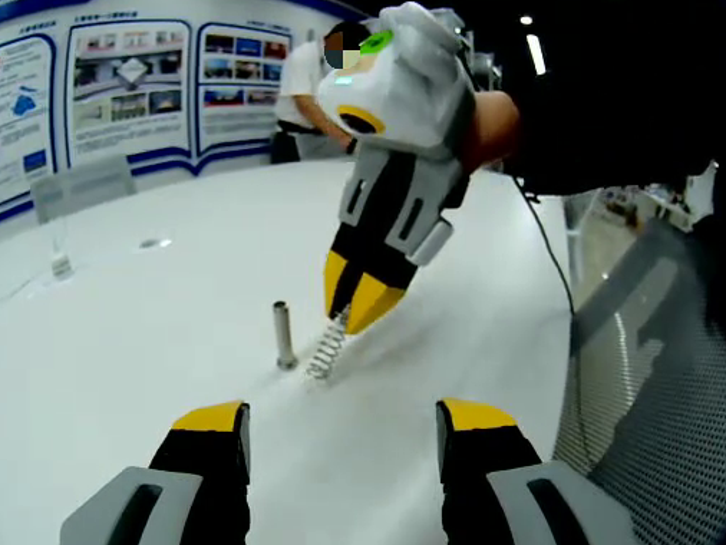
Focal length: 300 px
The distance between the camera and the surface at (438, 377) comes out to 23.4 cm.
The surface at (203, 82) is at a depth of 174.2 cm.
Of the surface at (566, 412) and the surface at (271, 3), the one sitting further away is the surface at (271, 3).
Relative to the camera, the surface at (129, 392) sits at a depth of 17.7 cm.
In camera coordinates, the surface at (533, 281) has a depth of 39.4 cm.
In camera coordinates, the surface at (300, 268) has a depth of 38.8 cm.
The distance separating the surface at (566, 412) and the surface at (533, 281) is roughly 21.9 cm.
